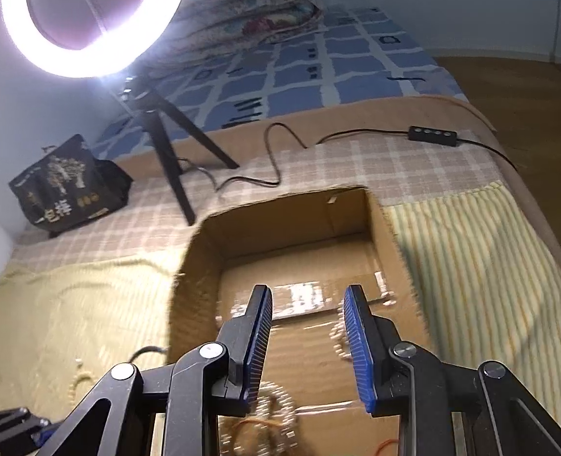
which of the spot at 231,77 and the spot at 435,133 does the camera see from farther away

The spot at 231,77.

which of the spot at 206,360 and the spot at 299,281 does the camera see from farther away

The spot at 299,281.

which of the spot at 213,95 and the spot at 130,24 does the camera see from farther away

The spot at 213,95.

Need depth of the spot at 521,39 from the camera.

Approx. 102.6 cm.

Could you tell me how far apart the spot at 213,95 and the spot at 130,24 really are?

Approx. 47.9 cm.

